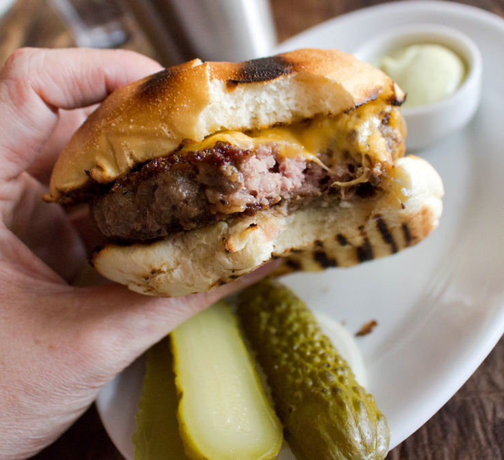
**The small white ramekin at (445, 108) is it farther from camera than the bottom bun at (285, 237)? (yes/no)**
Yes.

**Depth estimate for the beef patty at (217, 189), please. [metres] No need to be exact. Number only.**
0.17

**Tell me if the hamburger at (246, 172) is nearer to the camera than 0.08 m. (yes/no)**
No.

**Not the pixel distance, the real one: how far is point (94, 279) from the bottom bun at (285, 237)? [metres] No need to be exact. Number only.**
0.09

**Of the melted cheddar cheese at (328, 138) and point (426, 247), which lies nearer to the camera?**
melted cheddar cheese at (328, 138)

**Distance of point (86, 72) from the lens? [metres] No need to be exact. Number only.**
0.20

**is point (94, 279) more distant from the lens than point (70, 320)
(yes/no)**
Yes.

